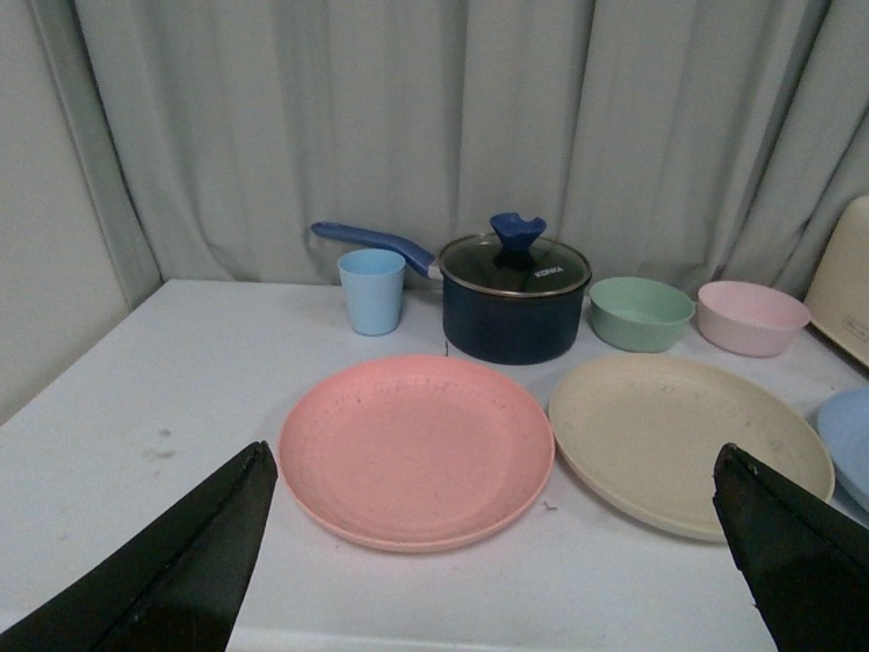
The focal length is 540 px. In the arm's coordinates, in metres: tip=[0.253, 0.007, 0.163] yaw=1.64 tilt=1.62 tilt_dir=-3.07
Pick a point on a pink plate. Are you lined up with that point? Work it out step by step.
Pink plate: at (417, 450)
Where the gripper would land if lowered vertically: below the picture
Error right in the picture ≈ -0.014 m
Error up in the picture ≈ 0.291 m
Picture right, in the arm's axes = (cos(yaw), sin(yaw)) = (cos(1.64), sin(1.64)) = (-0.069, 0.998)
Picture up, in the arm's axes = (-sin(yaw), cos(yaw)) = (-0.998, -0.069)
Move = error right × picture right + error up × picture up = -0.014 × (-0.069, 0.998) + 0.291 × (-0.998, -0.069) = (-0.289, -0.034) m
Target = tip + move = (0.253, 0.007) + (-0.289, -0.034) = (-0.036, -0.027) m
Length of the move = √((-0.289)² + (-0.034)²) = 0.291 m
Lined up (within 0.02 m)? 0.291 ≥ 0.02, so no
